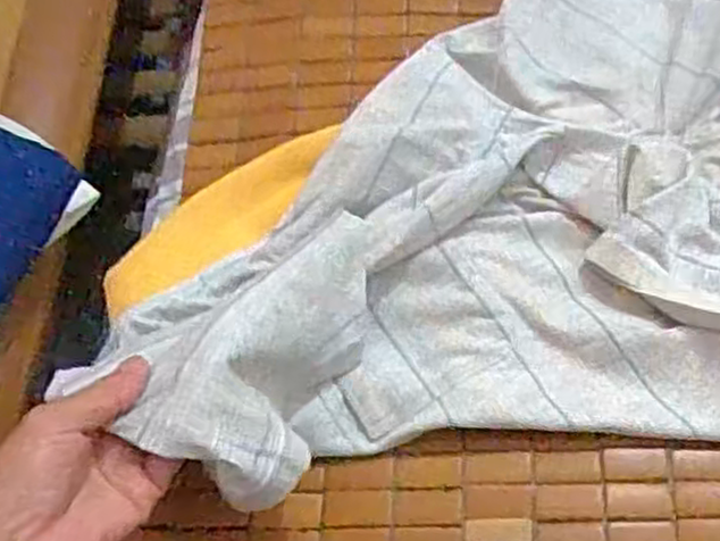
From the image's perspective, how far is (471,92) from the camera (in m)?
0.595

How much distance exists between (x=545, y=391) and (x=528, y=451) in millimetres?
37

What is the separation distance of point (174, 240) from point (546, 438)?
0.899 ft

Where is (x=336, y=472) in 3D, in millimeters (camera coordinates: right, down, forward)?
(-12, 119, 496)

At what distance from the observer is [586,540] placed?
459 millimetres

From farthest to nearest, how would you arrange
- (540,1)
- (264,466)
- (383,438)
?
(540,1), (383,438), (264,466)

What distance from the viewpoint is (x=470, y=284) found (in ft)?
1.733

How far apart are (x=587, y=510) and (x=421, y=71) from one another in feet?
1.074

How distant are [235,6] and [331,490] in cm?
38.9

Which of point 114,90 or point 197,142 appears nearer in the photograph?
point 197,142

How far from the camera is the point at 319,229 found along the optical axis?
0.524 meters

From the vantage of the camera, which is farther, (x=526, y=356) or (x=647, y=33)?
(x=647, y=33)

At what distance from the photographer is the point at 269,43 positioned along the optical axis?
0.665m

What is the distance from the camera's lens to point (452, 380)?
49.7 cm

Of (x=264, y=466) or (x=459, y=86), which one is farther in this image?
(x=459, y=86)

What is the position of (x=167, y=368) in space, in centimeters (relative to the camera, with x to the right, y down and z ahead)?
(-9.2, 4.9, 43.0)

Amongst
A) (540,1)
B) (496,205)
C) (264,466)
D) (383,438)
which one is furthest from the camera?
(540,1)

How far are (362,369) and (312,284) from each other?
6.8cm

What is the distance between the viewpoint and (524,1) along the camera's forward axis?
63.8 cm

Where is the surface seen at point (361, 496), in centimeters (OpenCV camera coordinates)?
(0.2, 13.2, 48.8)

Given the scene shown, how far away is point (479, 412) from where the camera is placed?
484 mm

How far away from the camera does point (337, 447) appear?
0.496m

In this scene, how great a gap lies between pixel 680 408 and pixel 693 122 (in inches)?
8.26
